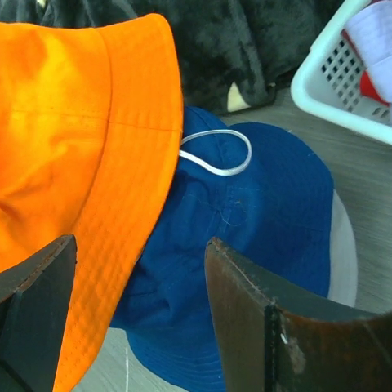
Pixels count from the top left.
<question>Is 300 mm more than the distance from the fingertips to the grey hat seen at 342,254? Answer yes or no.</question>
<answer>Yes</answer>
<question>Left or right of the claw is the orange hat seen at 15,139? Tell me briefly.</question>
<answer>Left, judging by the image.</answer>
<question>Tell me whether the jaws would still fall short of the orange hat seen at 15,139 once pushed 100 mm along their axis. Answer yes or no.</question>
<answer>No</answer>
